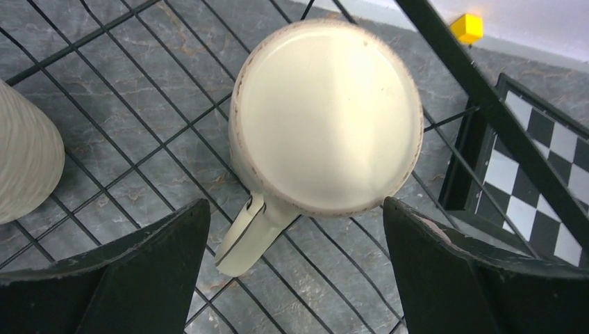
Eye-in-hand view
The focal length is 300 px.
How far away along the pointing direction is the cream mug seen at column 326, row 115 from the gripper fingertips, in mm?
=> About 34 mm
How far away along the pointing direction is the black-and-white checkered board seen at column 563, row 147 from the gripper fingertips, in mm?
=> About 145 mm
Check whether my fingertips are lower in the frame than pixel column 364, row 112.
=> Yes
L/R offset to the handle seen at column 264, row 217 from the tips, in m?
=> Left 0.017 m
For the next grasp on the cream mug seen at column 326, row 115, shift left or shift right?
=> Right
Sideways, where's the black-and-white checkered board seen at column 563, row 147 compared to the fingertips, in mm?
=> Right 298 mm
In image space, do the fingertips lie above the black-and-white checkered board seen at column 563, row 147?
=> No
